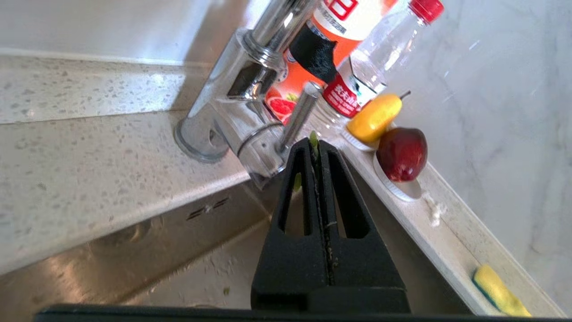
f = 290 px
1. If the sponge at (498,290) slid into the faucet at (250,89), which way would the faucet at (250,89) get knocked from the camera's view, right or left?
left
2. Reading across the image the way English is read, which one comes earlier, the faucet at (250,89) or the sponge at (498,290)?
the faucet
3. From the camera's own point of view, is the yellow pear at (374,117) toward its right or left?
right
